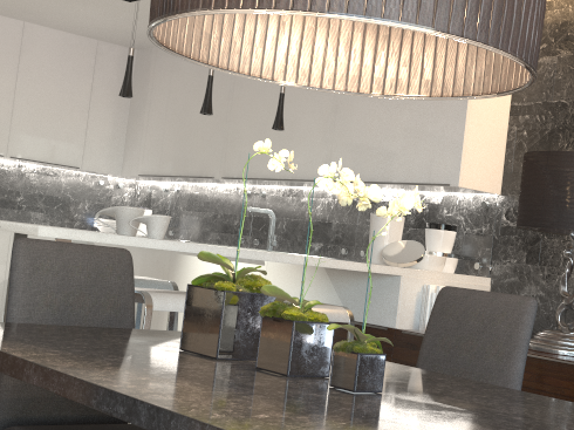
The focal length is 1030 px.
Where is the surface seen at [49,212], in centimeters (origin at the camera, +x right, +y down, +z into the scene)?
(-190, -2, 839)

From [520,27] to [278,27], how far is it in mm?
450

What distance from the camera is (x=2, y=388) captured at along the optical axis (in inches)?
110

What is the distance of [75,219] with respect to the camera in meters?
8.53

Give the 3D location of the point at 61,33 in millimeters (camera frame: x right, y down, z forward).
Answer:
(-1727, -1396, 8026)

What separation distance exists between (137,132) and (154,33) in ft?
20.4

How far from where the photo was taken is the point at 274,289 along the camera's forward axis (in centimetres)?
209

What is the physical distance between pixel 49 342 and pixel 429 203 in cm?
414

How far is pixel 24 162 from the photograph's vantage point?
8.11 meters

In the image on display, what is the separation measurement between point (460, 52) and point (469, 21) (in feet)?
0.45

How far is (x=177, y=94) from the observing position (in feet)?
25.8

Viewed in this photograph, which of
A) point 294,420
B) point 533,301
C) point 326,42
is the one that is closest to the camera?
point 294,420

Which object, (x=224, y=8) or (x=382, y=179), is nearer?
(x=224, y=8)

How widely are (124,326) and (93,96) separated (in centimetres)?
544

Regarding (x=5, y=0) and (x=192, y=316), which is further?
(x=5, y=0)

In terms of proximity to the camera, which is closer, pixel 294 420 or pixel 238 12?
pixel 294 420

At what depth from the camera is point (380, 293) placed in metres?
5.38

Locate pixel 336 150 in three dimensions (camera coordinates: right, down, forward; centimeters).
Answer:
(31, -40, 633)

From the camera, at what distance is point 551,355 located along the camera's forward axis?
15.0ft

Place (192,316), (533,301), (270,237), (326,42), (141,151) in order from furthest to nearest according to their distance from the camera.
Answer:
(141,151) > (270,237) > (533,301) > (192,316) > (326,42)

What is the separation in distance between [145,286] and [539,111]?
2.32 metres

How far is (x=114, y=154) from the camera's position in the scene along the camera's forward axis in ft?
27.4

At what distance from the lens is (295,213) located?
7.10 meters
